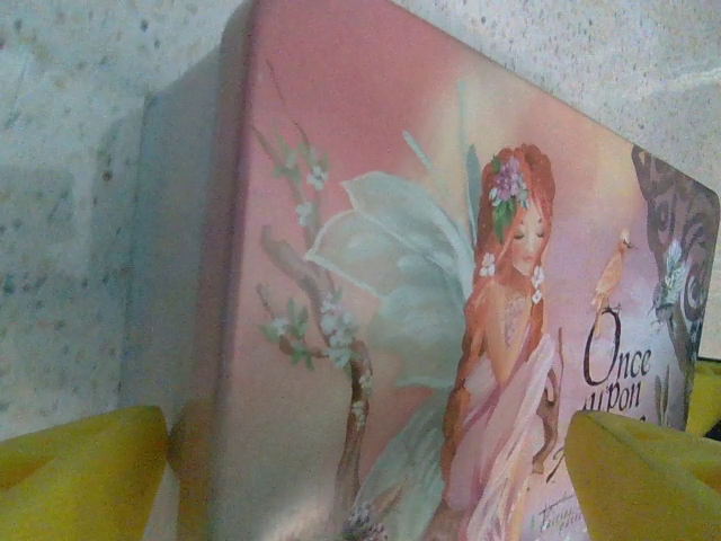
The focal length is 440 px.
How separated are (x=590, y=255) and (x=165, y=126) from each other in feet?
0.417

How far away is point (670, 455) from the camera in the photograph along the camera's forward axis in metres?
0.069

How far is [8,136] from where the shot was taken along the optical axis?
0.112 m

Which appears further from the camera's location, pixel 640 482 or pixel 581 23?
pixel 581 23

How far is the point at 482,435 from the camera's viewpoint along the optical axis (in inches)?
4.30

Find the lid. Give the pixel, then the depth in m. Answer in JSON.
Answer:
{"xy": [372, 225], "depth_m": 0.082}

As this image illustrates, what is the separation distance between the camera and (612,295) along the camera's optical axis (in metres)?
0.148

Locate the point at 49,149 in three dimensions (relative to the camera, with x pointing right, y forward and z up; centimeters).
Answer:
(-8.5, 11.8, 3.3)

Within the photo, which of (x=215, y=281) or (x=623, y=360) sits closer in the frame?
(x=215, y=281)

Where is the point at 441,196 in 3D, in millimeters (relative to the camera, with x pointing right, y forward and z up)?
(17, 91, 15)

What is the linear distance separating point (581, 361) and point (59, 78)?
0.570ft

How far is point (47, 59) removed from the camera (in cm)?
11.6

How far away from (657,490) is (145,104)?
0.499ft

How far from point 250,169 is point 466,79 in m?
0.054

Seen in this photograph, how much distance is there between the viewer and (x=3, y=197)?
0.113 m

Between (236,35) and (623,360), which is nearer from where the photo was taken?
(236,35)

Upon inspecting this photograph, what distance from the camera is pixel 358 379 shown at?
82 mm

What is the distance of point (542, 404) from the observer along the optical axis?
0.415ft
